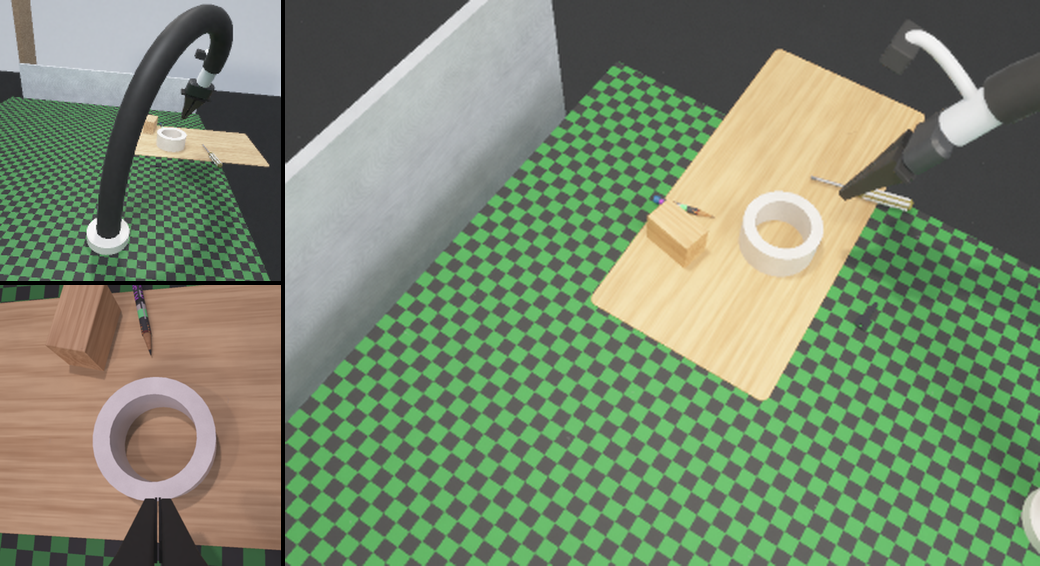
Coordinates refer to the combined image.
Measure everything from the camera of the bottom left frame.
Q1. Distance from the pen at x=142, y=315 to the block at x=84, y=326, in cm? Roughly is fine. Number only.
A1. 7

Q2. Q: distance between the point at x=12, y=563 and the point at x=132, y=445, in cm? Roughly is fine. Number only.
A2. 17

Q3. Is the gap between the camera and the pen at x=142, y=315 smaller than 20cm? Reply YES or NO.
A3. NO

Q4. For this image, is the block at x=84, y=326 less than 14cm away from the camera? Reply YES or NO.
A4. NO

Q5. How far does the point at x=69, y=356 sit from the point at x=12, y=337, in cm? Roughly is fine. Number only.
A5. 10

